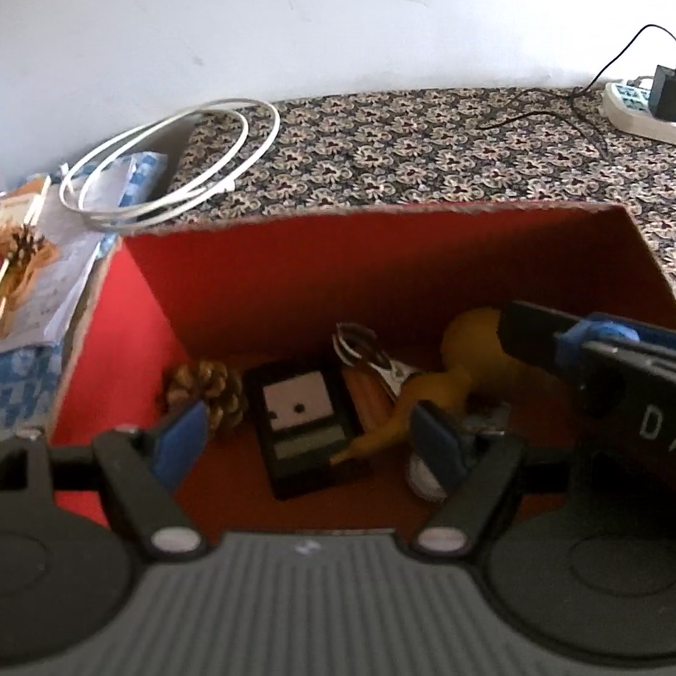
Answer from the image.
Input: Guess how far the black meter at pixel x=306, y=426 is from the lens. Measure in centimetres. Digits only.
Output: 26.2
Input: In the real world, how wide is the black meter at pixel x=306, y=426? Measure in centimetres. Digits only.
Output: 6.3
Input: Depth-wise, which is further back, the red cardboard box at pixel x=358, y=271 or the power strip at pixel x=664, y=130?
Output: power strip
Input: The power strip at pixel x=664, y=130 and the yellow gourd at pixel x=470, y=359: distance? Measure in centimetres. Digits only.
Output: 46.3
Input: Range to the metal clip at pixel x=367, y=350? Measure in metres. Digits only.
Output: 0.284
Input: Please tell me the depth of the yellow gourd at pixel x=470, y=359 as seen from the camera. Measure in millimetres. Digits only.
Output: 251
